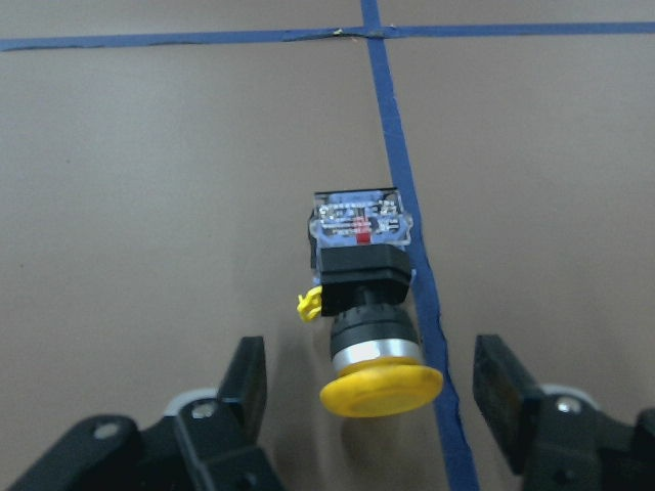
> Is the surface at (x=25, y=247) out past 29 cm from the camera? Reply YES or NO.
NO.
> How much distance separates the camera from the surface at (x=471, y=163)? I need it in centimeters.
Somewhere near 23 cm.
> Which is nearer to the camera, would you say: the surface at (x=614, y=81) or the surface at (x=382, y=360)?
Should be the surface at (x=382, y=360).
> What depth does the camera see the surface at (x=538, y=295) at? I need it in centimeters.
Looks like 19 cm.
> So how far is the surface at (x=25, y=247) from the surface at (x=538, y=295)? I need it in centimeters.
approx 21 cm
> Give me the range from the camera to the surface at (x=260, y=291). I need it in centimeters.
19 cm or so.
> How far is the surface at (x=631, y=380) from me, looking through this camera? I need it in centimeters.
18 cm or so.
